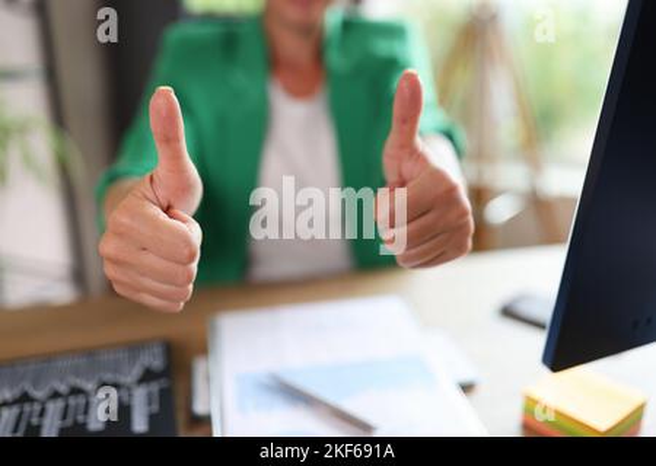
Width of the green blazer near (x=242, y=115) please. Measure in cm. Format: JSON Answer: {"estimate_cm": 47.2}
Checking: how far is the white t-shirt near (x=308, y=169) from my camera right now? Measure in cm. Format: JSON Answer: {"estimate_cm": 129.2}
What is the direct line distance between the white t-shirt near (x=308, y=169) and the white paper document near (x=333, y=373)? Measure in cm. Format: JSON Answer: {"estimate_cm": 48.6}
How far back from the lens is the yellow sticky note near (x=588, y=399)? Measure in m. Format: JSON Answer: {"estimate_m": 0.805}
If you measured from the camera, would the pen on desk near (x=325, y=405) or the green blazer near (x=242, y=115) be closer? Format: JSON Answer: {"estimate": "pen on desk"}
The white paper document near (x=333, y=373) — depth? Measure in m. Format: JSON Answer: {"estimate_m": 0.861}
